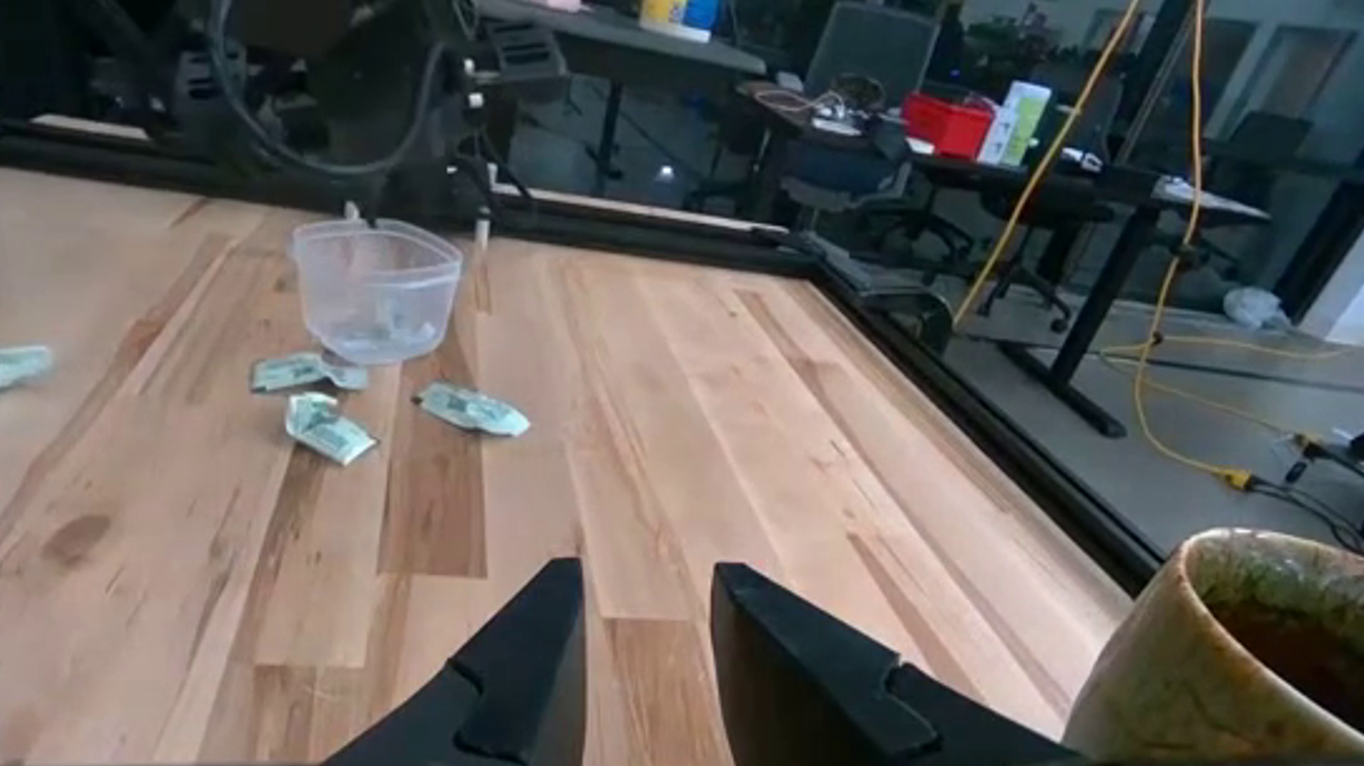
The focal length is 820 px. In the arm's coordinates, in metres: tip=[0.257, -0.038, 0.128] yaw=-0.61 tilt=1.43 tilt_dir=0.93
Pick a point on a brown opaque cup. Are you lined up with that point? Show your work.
Brown opaque cup: pixel (1229, 679)
Where the gripper would land if lowered vertically: below the image
Gap right in the image ≈ 0.141 m
Gap up in the image ≈ 0.045 m
Image right, in the arm's axes = (cos(yaw), sin(yaw)) = (cos(-0.61), sin(-0.61)) = (0.820, -0.573)
Image up, in the arm's axes = (-sin(yaw), cos(yaw)) = (0.573, 0.820)
Move = gap right × image right + gap up × image up = 0.141 × (0.820, -0.573) + 0.045 × (0.573, 0.820) = (0.141, -0.044) m
Goal = tip + move = (0.257, -0.038) + (0.141, -0.044) = (0.398, -0.082) m
Distance to move = √(0.141² + (-0.044)²) = 0.148 m
Lined up (within 0.02 m)? 0.148 ≥ 0.02, so no
